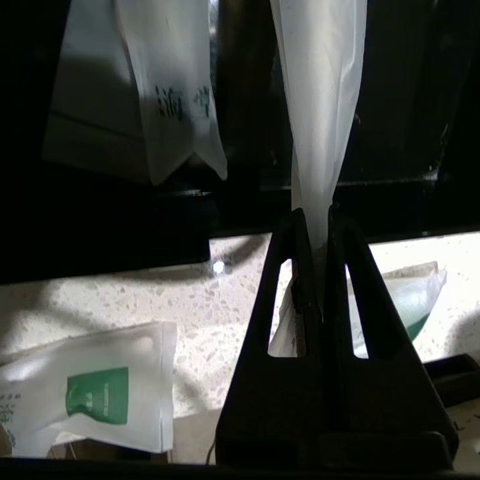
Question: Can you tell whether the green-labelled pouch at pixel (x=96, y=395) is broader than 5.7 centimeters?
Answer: no

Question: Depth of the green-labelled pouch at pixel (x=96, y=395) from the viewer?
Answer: 20.3 centimeters from the camera.

